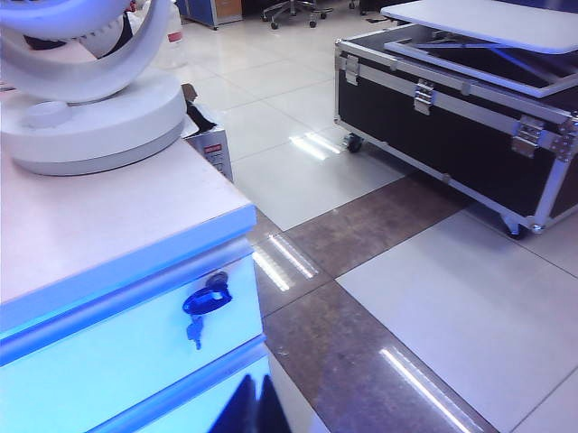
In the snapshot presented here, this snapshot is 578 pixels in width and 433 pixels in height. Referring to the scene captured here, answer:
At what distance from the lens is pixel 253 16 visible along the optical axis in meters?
4.75

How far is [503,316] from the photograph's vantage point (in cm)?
120.4

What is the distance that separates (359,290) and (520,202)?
0.61 meters

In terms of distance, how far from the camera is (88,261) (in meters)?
0.32

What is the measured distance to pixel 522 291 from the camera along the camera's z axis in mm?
1278

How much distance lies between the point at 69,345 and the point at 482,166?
1400 mm

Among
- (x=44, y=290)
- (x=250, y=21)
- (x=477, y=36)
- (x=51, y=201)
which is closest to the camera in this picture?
(x=44, y=290)

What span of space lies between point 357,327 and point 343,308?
0.246 feet

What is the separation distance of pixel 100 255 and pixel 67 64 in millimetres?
260

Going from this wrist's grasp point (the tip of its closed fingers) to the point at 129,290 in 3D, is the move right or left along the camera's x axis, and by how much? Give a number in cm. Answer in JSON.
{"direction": "left", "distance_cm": 13.0}

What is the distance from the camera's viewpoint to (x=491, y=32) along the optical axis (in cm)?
128.9

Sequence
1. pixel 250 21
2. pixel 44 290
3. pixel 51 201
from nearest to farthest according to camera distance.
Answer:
1. pixel 44 290
2. pixel 51 201
3. pixel 250 21

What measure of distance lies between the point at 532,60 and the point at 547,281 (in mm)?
721

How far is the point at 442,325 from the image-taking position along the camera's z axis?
3.899ft

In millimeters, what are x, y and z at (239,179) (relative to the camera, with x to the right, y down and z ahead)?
(-249, -161, 1872)

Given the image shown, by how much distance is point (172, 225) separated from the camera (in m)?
0.35

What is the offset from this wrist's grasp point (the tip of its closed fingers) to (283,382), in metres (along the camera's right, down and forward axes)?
(-0.020, 0.393, 0.966)

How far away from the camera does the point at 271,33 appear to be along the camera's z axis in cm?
406.0

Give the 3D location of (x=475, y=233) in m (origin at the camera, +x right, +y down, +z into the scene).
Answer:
(0.663, 0.066, 1.509)

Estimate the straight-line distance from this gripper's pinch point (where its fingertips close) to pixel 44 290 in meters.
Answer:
0.27

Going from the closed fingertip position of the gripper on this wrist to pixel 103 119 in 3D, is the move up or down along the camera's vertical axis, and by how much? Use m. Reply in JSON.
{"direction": "up", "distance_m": 0.134}

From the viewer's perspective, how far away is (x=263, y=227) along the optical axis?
1.58 metres

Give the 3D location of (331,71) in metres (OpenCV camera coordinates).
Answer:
(0.281, -1.072, 3.069)

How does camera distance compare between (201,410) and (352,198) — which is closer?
(201,410)

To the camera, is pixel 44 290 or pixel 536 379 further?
pixel 536 379

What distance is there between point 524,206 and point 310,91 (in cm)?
174.6

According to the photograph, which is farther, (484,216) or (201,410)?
(484,216)
